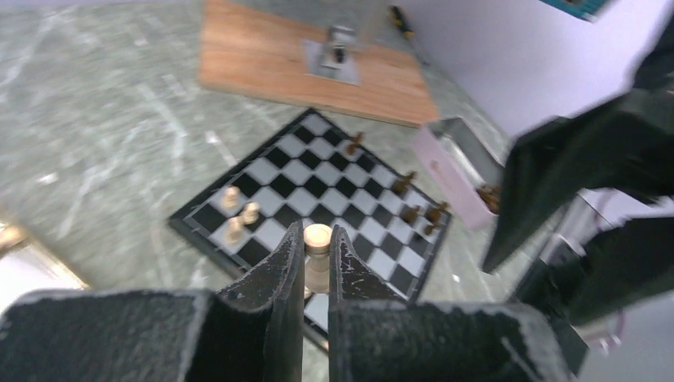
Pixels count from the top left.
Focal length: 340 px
the point at 135,73-the point at 264,21 closer to camera - the point at 135,73
the point at 580,303 distance from viewpoint - 202 millimetres
farther one between the point at 440,131 and the point at 162,64 - the point at 440,131
distance from camera to the point at 18,41 - 419 millimetres
distance from camera to the point at 218,72 - 504 millimetres
